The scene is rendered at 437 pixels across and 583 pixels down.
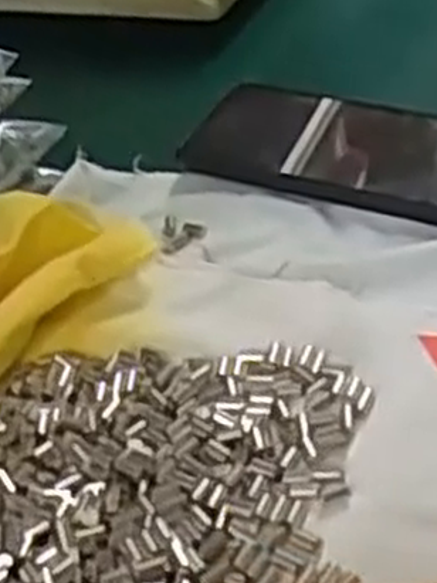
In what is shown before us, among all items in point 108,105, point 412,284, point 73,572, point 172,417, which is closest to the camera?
point 73,572

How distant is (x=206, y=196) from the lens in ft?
1.811

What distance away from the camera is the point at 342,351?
1.488 feet

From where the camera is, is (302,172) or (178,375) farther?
(302,172)

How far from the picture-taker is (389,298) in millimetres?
477

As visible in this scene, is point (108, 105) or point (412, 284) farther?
point (108, 105)

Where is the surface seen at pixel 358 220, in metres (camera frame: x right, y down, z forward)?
(0.066, -0.034, 0.524)

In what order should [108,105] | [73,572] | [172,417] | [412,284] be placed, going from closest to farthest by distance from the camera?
[73,572], [172,417], [412,284], [108,105]

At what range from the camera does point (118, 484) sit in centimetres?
40.7

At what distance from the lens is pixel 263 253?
515 millimetres

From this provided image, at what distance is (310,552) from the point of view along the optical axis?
38.7cm

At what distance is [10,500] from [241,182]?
0.216 meters

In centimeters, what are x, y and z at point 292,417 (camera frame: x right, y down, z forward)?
(2.8, 4.7, 43.2)

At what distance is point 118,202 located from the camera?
1.876ft

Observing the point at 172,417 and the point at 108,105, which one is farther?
the point at 108,105

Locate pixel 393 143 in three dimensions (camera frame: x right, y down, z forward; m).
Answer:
(0.087, -0.073, 0.546)

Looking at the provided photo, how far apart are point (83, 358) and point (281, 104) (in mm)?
191

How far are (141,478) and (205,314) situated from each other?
9.4 centimetres

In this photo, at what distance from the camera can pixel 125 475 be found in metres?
0.411

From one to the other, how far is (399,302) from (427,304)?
0.012 metres

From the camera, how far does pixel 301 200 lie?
0.536 metres

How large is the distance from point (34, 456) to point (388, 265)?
0.578 feet

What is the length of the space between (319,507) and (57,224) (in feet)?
0.577
